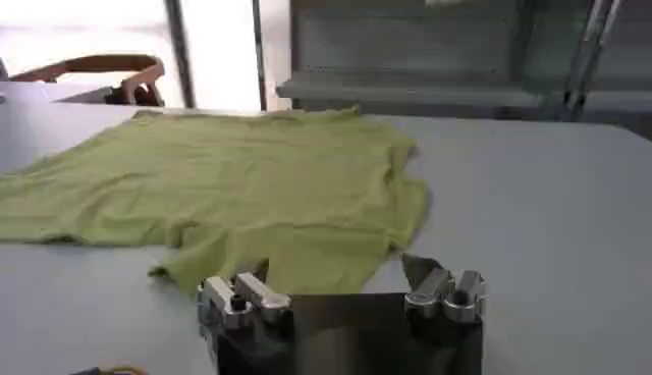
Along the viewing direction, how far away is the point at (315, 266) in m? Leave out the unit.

0.28

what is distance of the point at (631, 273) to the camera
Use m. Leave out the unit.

0.27

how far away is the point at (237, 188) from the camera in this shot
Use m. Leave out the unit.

0.40

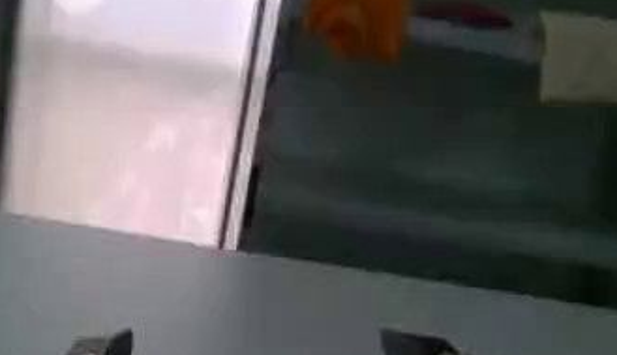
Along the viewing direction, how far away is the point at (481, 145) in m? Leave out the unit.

1.63

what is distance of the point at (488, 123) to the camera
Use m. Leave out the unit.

1.62

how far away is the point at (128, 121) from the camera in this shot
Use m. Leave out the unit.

1.72

